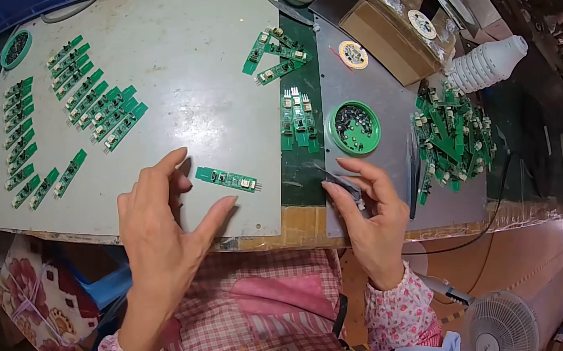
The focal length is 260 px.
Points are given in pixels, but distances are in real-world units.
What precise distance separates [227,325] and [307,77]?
0.37 m

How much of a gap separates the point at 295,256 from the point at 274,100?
29.8 centimetres

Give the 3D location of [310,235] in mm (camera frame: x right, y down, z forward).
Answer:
(33, 67, 285)

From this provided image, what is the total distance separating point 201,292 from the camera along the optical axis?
0.39 metres

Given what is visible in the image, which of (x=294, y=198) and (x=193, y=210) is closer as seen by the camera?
(x=193, y=210)

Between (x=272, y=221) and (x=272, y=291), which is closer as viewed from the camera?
(x=272, y=221)

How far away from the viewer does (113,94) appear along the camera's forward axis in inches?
9.47

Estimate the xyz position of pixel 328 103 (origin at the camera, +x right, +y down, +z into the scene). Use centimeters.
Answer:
(5.9, -8.9, 30.7)

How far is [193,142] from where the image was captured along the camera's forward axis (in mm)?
259

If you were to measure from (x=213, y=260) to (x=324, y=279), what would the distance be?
21.1cm

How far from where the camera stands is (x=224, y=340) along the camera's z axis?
315 mm

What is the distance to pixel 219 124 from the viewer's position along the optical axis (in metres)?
0.27

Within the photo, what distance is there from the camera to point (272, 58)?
287mm

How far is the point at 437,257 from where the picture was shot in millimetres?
1439

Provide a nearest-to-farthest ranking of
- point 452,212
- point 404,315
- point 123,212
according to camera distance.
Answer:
point 123,212
point 404,315
point 452,212

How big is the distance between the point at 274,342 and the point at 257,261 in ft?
0.61

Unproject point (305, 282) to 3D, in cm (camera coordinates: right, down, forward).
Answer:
(4.6, 19.5, 44.4)

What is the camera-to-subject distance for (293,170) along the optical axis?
0.952ft

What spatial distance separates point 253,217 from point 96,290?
0.56m

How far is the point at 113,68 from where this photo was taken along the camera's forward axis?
243mm

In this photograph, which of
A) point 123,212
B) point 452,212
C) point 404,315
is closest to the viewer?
point 123,212

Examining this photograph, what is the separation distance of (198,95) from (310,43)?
0.532ft
